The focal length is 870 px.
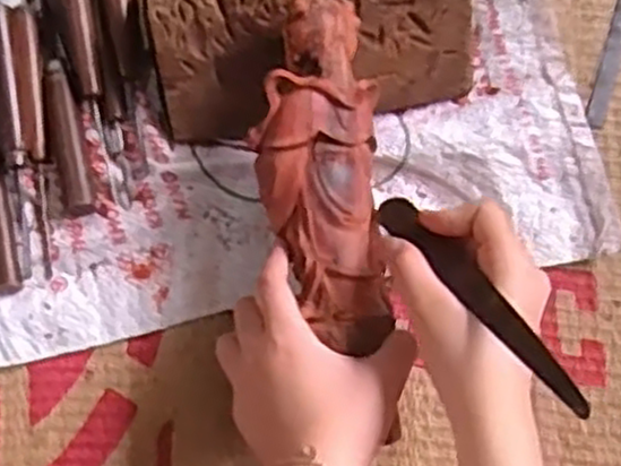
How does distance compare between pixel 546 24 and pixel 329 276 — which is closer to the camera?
pixel 329 276

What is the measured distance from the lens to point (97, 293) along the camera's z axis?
57.3 cm

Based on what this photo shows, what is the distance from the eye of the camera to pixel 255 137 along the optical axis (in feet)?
1.684

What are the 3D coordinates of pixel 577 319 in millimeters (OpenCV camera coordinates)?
(175, 57, 571)

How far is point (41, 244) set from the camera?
0.577 meters

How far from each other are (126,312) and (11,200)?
0.354 feet

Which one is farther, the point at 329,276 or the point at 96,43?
the point at 96,43

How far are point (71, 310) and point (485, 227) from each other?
27.9cm

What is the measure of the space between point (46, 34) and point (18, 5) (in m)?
0.030

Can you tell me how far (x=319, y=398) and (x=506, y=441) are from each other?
0.097 meters

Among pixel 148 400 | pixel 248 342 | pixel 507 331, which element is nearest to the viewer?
pixel 507 331

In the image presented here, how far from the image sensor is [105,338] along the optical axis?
565mm

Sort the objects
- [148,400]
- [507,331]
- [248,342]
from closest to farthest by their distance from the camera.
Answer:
[507,331]
[248,342]
[148,400]

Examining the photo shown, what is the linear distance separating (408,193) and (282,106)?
0.417 feet

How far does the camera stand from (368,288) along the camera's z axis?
0.515 meters

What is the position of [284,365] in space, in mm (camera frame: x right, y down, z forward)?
(-14, 70, 458)

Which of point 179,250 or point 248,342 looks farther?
point 179,250

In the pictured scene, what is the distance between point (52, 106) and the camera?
0.585m

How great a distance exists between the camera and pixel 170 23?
54.6 centimetres

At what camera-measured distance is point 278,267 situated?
19.69 inches

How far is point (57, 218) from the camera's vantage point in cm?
58.2

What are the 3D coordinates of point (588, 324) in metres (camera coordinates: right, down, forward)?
(0.182, 0.059, 0.570)

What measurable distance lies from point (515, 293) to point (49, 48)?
36.2cm
